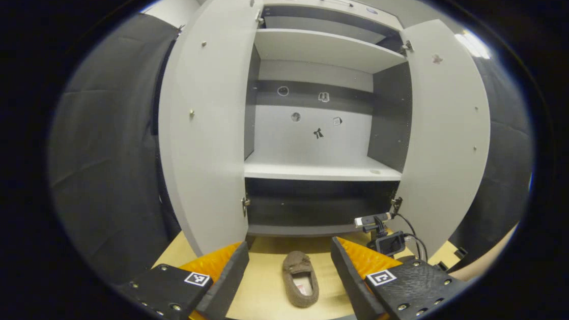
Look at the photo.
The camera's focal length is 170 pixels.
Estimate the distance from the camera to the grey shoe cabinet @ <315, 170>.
about 0.424m
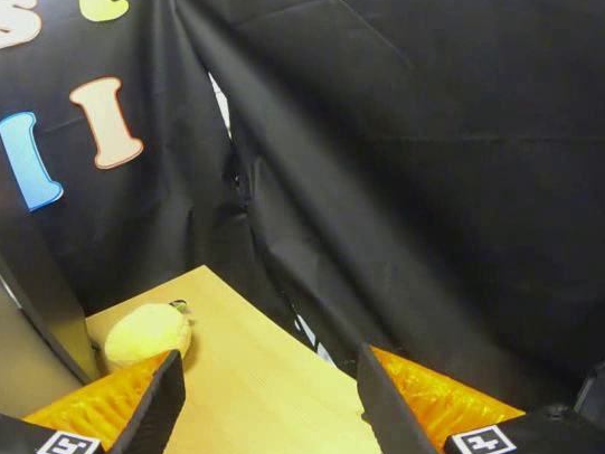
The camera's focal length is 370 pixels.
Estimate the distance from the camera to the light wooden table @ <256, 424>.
about 0.460m
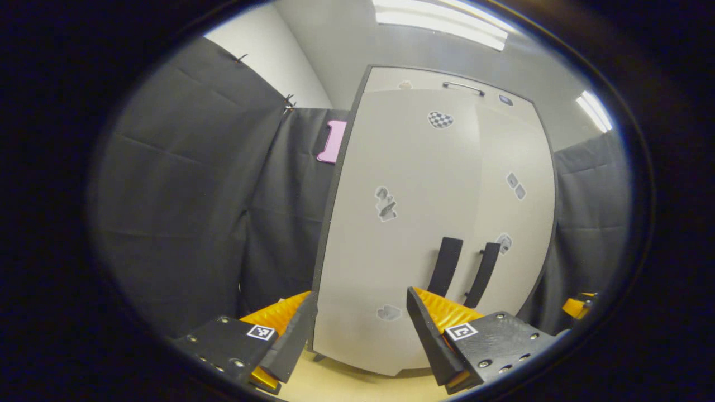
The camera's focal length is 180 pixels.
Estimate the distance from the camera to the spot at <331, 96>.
about 2.433m
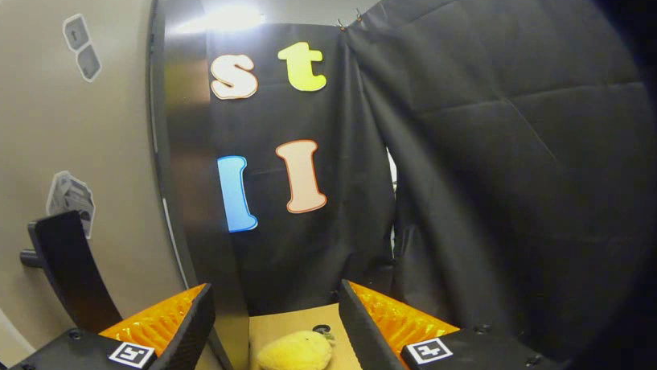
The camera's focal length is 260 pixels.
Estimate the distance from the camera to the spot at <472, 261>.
about 0.631m
